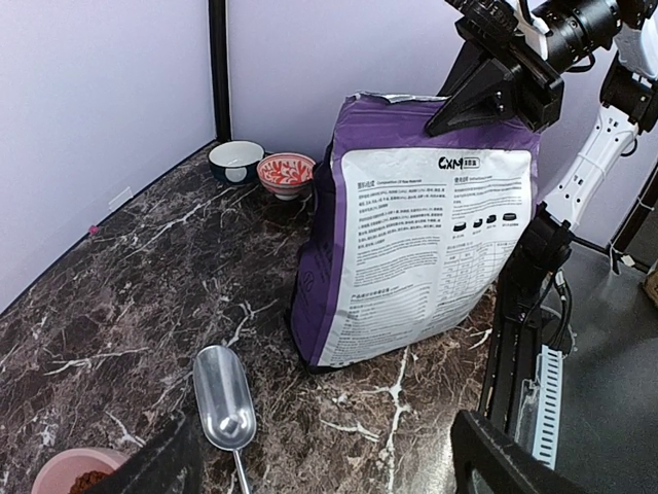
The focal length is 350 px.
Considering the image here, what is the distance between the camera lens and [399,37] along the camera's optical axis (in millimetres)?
586

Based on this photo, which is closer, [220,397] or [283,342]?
[220,397]

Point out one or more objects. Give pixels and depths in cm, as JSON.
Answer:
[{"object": "red patterned bowl", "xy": [286, 171], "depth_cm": 69.8}, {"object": "dark bowl", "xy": [234, 159], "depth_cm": 66.0}]

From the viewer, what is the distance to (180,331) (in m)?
0.447

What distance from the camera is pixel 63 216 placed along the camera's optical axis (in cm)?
53.2

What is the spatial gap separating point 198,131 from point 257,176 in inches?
10.35

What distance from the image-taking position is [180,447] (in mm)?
78

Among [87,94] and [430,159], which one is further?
[87,94]

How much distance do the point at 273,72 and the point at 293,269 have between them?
0.484 meters

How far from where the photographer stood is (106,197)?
0.620 metres

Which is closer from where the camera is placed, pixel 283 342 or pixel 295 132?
pixel 283 342

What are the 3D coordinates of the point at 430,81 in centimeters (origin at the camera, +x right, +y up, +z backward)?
(21.5, 32.5, -61.5)

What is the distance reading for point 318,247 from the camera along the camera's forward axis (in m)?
0.315

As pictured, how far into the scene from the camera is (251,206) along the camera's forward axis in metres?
0.653

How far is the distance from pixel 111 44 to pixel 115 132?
0.173 m

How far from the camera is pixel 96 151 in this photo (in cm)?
55.7

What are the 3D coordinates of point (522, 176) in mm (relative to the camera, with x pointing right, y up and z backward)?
(213, 76, -325)

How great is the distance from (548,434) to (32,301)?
0.800 meters
